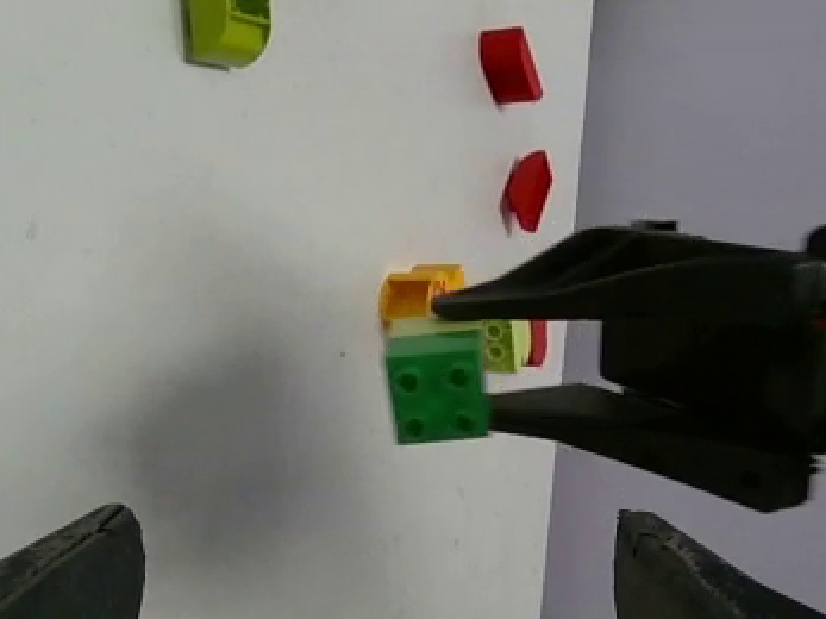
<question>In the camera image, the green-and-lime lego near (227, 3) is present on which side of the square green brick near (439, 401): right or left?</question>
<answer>left</answer>
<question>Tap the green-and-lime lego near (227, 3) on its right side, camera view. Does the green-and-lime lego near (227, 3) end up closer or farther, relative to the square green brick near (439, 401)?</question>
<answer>farther</answer>
